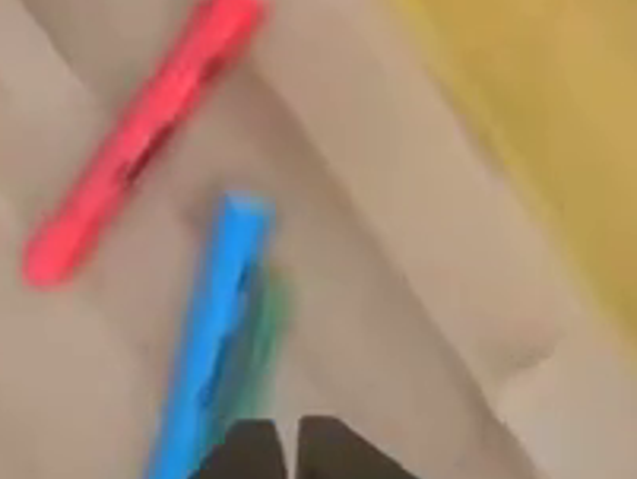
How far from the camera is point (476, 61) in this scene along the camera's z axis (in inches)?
13.32

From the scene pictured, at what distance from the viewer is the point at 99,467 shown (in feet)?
1.225

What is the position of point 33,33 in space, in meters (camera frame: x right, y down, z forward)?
(-0.096, -0.069, 0.339)

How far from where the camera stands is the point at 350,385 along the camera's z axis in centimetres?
36.5

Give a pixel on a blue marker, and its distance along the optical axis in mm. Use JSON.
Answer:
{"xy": [207, 344], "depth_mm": 345}

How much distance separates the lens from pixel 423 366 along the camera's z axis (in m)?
0.362

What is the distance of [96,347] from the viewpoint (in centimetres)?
36.3

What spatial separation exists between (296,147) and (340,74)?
2.8 centimetres

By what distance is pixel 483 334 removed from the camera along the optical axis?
0.359 metres

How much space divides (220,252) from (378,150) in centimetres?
6.2

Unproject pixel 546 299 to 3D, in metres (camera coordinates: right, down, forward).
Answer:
(0.075, 0.021, 0.355)

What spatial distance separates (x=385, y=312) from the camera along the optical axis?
35.9 centimetres

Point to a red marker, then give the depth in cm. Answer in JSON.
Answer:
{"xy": [147, 128], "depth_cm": 32.8}

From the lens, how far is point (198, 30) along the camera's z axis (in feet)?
1.058

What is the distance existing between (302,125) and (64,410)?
13.5 cm

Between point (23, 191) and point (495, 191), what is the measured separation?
0.160m
